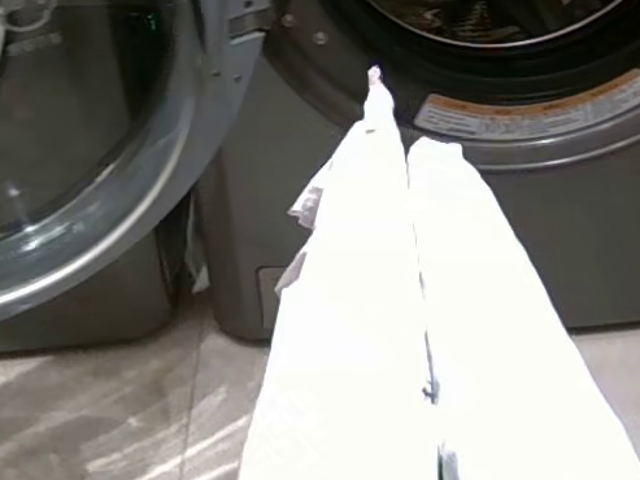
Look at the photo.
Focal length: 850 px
Operator: Compute the depth of the spot at (92, 430) in camera coordinates.
a: 102.0 cm b: 34.9 cm c: 20.5 cm d: 59.7 cm
Robot: a
Operator: Depth estimate for the spot at (536, 140), please.
a: 88.5 cm b: 167.8 cm c: 602.7 cm d: 318.0 cm
Robot: a
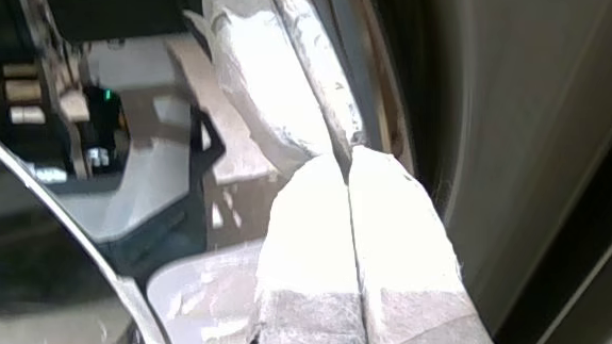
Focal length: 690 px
Operator: Compute the depth of the spot at (480, 160) in camera coordinates.
a: 15.4 cm b: 7.3 cm c: 10.6 cm d: 22.3 cm
Robot: d
Operator: Depth estimate for the spot at (481, 179), please.
a: 36.8 cm b: 14.5 cm c: 23.1 cm
Robot: c
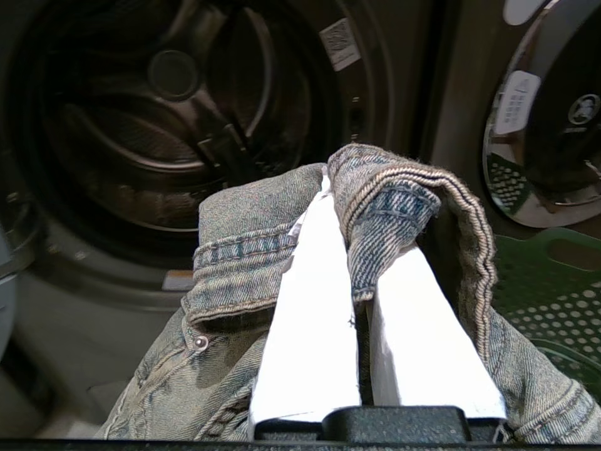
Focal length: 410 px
Operator: Compute the depth of the spot at (31, 409) in camera coordinates.
a: 157.4 cm b: 80.5 cm c: 41.1 cm d: 21.0 cm
Robot: b
Operator: Depth estimate for the spot at (77, 362), please.
a: 21.7 cm b: 39.4 cm c: 12.0 cm d: 71.5 cm
Robot: d
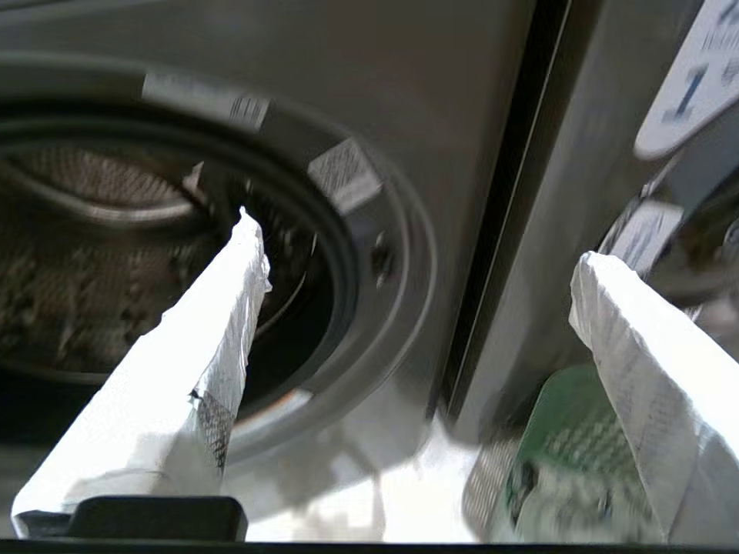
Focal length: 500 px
Operator: Compute the depth of the spot at (451, 494) in camera coordinates.
a: 44.0 cm b: 91.1 cm c: 188.8 cm d: 21.2 cm
Robot: b
Operator: Depth estimate for the spot at (557, 525), please.
a: 23.3 cm b: 43.1 cm c: 79.8 cm
Robot: c
